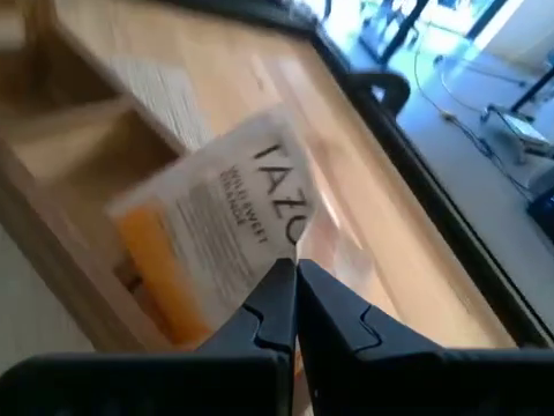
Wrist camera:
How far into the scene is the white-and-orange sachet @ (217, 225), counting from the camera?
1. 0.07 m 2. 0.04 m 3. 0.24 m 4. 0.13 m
4. 0.13 m
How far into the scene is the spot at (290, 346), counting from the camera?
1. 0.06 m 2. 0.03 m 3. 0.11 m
1. 0.06 m
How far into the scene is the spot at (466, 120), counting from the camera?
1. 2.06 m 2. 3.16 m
2. 3.16 m
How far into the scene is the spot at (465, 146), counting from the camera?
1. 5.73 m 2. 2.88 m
2. 2.88 m
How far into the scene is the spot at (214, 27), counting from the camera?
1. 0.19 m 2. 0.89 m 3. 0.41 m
3. 0.41 m
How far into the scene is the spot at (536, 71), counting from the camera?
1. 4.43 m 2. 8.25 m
1. 4.43 m
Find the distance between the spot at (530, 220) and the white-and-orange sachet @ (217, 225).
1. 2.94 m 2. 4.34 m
1. 2.94 m
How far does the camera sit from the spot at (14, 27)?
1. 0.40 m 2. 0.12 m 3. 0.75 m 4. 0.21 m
4. 0.21 m
